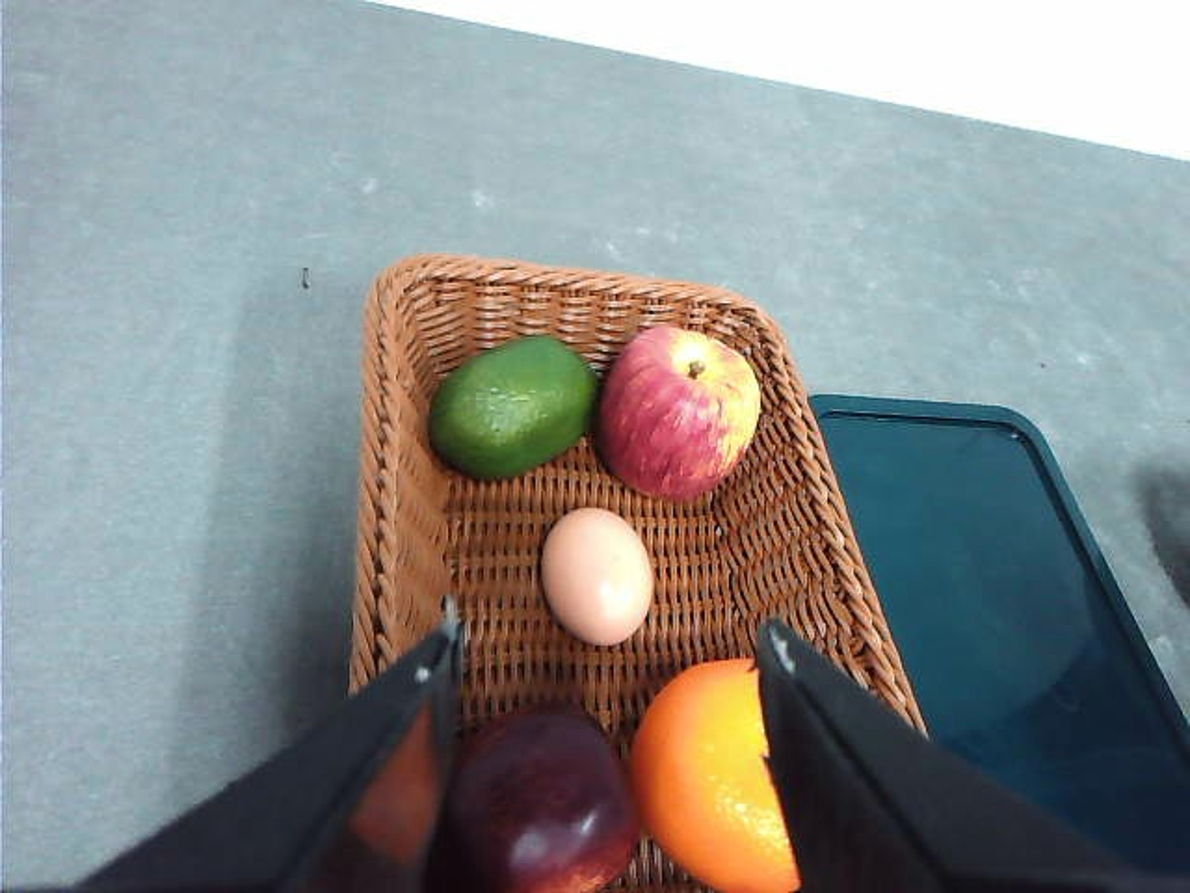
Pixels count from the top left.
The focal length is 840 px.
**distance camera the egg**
32.8 cm

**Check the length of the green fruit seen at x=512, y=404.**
7.7 cm

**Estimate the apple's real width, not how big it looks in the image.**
6.9 cm

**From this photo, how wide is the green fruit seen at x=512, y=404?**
5.2 cm

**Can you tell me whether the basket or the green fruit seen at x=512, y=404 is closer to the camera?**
The basket

